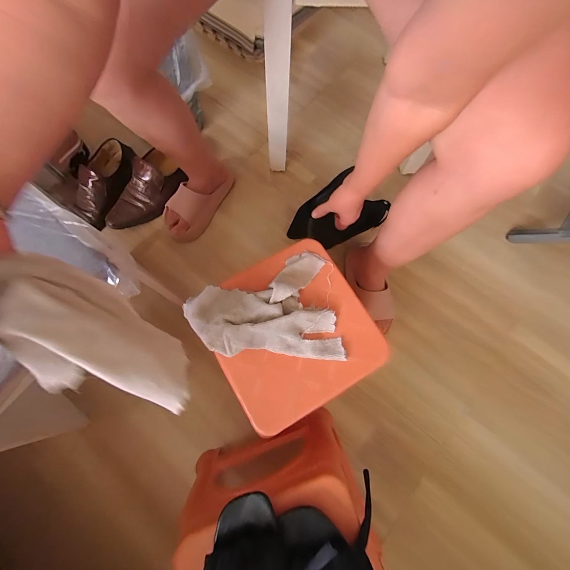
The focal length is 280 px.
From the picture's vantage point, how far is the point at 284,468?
40.7 cm

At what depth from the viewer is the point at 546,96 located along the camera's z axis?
0.26 metres

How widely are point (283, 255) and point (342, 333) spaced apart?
0.15m

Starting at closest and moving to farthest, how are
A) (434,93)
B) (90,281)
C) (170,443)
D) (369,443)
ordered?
(434,93), (90,281), (369,443), (170,443)

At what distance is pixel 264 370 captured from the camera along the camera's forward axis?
385mm

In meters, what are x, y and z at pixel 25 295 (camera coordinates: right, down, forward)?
(-0.187, 0.007, 0.203)

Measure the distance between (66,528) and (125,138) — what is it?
2.988 ft

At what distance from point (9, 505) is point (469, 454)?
2.972 feet

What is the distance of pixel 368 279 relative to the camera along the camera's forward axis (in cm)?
60.2

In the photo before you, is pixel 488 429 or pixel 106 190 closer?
pixel 488 429

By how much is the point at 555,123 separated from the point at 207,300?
421 mm

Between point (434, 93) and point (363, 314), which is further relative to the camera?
point (363, 314)

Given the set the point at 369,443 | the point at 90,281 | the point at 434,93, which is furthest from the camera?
the point at 369,443

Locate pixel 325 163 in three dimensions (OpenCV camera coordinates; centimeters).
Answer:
(13.5, -40.8, 95.2)

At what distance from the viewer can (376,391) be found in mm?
651

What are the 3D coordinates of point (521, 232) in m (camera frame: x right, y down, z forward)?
(0.596, -0.132, 0.710)

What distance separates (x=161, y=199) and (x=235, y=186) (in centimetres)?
19.2

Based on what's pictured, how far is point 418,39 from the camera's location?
22.3cm

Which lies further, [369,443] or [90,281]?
[369,443]

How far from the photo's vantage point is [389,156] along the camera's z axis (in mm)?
344

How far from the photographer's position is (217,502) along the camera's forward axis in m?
0.37

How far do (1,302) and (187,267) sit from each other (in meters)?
0.52

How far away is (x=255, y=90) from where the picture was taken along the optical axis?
2.950 ft
